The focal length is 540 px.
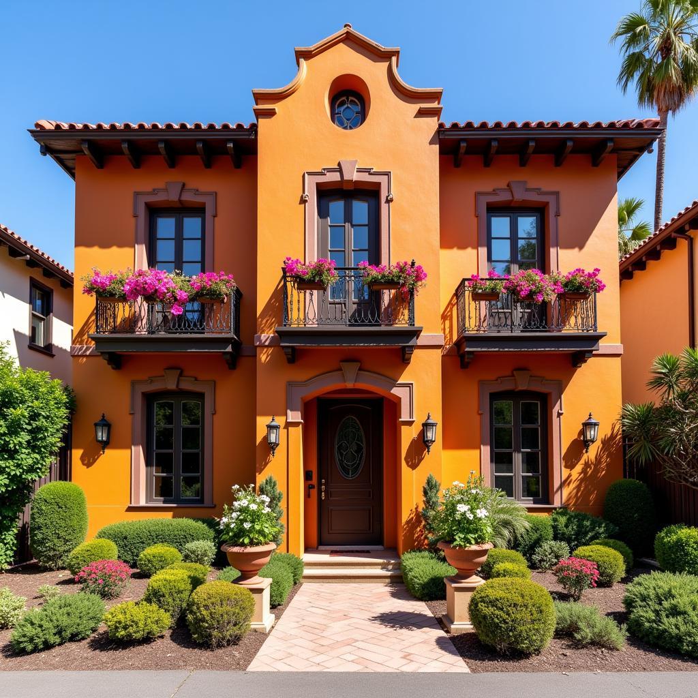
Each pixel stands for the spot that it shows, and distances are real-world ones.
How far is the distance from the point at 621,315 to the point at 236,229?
9.47 m

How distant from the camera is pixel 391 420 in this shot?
1033 centimetres

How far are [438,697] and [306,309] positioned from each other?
6126 millimetres

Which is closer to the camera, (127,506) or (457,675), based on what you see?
(457,675)

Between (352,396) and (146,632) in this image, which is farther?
(352,396)

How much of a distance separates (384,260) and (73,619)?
271 inches

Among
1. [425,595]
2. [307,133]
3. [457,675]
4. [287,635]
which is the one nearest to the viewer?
[457,675]

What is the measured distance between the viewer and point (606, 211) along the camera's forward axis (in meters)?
10.5

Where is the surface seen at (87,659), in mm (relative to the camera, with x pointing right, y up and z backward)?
(-2754, -3271, -5703)

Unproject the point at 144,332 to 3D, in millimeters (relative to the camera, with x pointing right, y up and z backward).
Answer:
(-3722, 291, -9836)

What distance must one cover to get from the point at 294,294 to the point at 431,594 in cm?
522

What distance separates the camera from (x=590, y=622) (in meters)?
6.01

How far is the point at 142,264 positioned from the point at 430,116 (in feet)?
19.8

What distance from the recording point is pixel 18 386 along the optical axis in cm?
886

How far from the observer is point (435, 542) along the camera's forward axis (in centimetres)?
881

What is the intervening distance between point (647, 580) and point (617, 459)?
3.68m

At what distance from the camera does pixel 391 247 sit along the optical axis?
31.6ft

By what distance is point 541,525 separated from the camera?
909 cm

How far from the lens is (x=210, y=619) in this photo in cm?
585

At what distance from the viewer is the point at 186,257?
1053 cm

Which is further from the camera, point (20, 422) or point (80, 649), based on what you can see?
point (20, 422)

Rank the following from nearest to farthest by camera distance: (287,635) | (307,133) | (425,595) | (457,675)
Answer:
(457,675)
(287,635)
(425,595)
(307,133)

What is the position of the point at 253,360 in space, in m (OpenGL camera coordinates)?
(-1.80, -0.22, -10.16)
